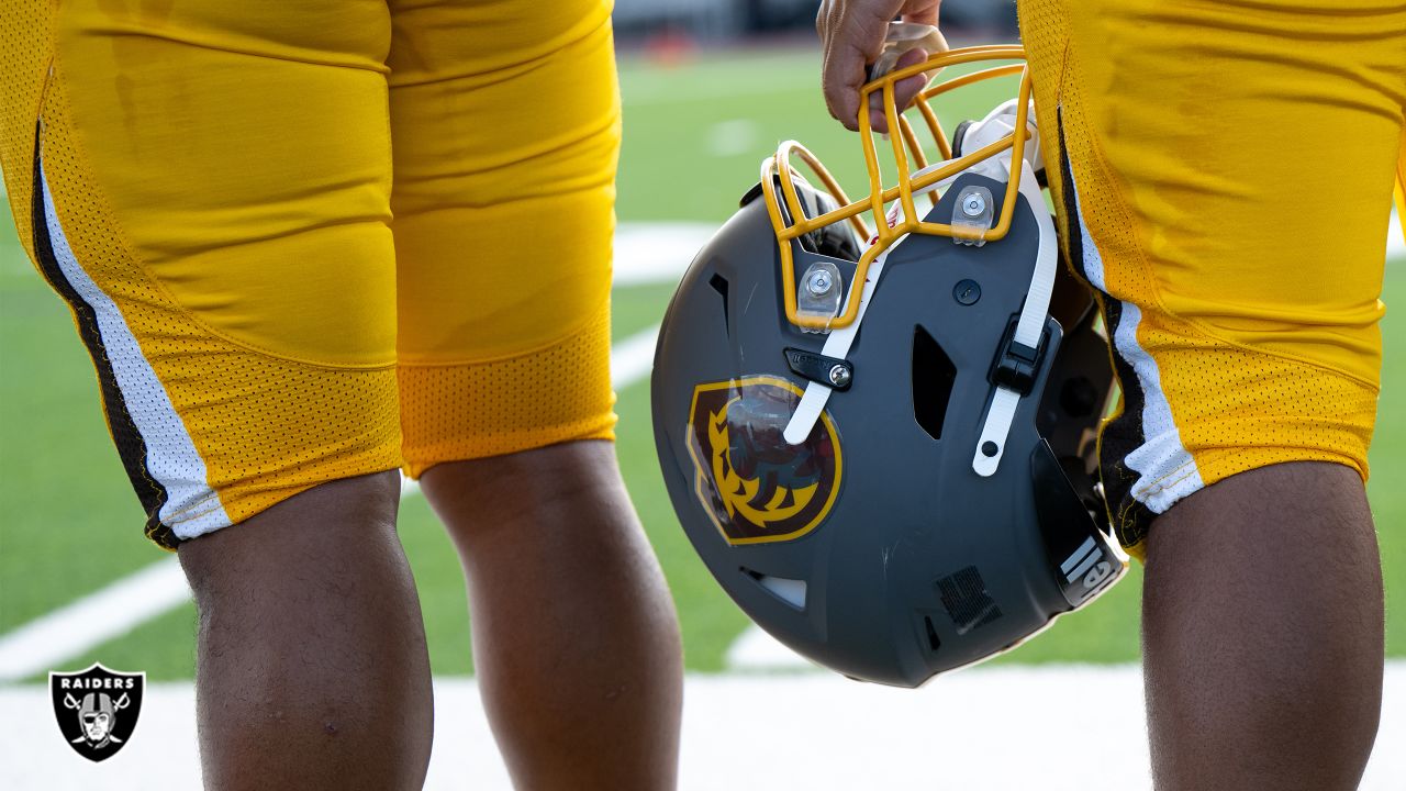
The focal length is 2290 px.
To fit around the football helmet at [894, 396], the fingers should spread 237 mm.
